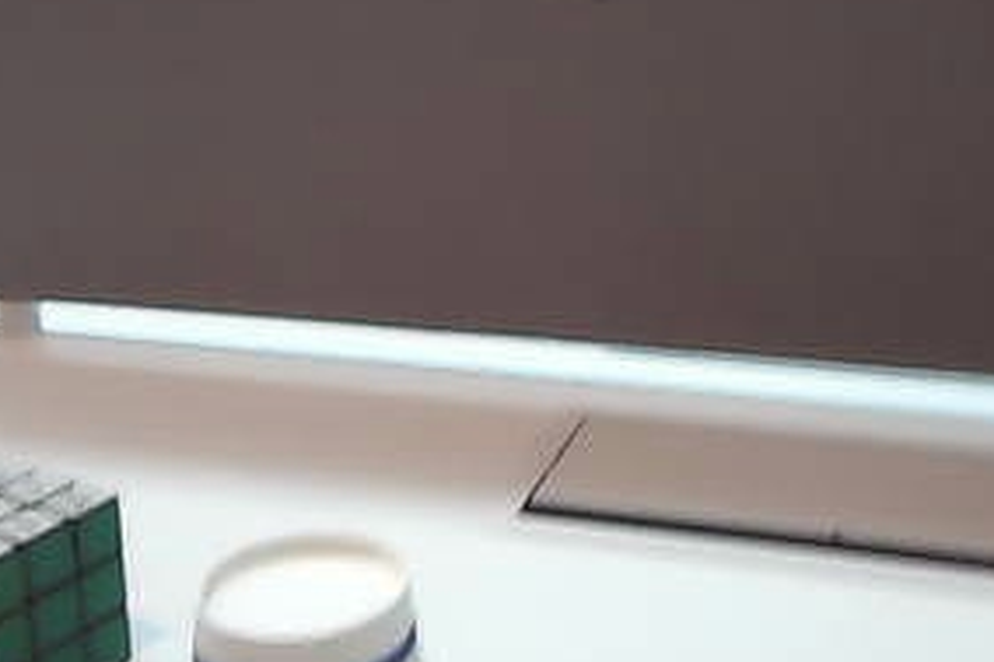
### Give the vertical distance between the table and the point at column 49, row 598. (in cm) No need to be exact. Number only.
4

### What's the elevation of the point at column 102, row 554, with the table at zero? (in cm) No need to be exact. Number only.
4

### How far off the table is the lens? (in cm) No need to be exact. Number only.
29

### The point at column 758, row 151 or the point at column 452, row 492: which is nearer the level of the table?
point at column 452, row 492

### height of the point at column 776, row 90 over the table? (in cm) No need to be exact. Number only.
14

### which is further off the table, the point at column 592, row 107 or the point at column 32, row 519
point at column 592, row 107

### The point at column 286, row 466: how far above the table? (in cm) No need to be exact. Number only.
0

